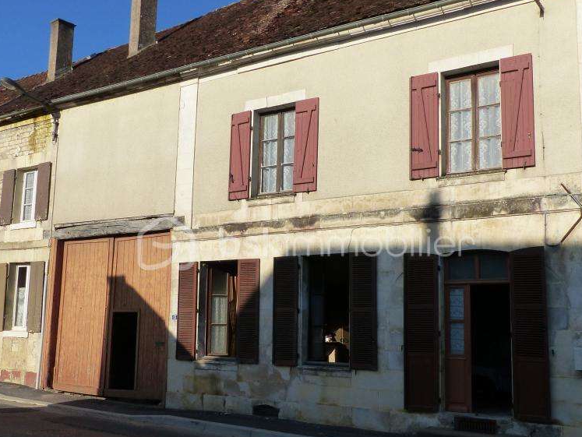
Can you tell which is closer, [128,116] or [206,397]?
[206,397]

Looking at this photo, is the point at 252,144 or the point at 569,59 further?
the point at 252,144

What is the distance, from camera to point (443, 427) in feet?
30.0

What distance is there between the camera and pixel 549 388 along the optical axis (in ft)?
27.4

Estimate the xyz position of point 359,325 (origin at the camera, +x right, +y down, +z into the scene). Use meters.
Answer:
(1.06, 1.65, 10.11)

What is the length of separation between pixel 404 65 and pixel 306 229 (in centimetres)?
304

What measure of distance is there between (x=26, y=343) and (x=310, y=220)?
7915 millimetres

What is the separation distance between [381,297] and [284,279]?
1794 millimetres

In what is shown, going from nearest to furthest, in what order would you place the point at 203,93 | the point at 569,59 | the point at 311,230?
the point at 569,59, the point at 311,230, the point at 203,93

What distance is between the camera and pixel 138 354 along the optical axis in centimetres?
1302

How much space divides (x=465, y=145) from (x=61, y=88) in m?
10.8

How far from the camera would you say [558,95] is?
8969 millimetres

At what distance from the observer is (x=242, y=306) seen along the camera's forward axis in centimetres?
1144

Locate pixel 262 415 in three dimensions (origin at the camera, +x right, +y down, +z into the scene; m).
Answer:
(-0.48, 3.30, 10.96)

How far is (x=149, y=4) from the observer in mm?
17045

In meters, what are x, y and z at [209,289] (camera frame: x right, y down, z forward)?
(-1.51, 1.32, 12.29)

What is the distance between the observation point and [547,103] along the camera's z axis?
9038mm

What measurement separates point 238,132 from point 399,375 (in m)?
5.28

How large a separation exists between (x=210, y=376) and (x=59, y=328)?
472 centimetres

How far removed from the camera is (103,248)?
14.1 m

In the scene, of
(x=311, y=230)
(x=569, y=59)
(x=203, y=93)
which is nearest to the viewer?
(x=569, y=59)

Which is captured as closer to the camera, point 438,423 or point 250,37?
point 438,423

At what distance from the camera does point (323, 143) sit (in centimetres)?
1111
